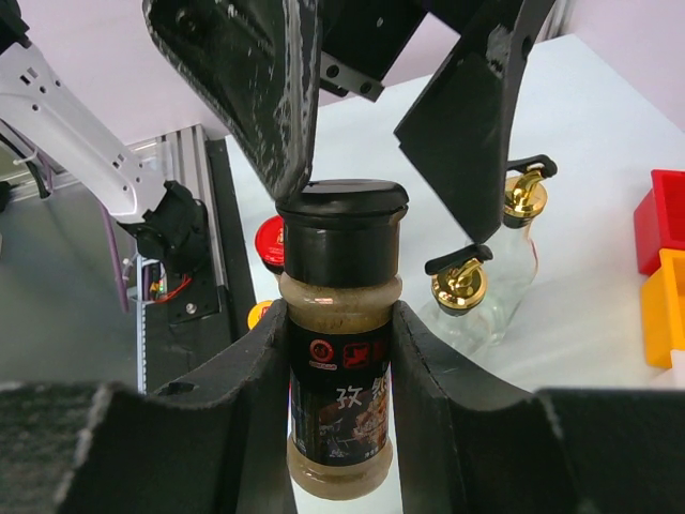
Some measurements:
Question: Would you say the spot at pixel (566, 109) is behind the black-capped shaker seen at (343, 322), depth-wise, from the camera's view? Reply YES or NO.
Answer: YES.

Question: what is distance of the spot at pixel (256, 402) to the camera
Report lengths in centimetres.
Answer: Approx. 7.8 cm.

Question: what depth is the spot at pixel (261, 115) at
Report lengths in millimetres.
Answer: Approx. 107 mm.

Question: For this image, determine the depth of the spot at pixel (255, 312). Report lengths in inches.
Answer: Approx. 14.0 in.

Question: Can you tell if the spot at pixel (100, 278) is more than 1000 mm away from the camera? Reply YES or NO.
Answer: NO.

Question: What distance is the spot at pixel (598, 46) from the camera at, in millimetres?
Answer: Approx. 744 mm.

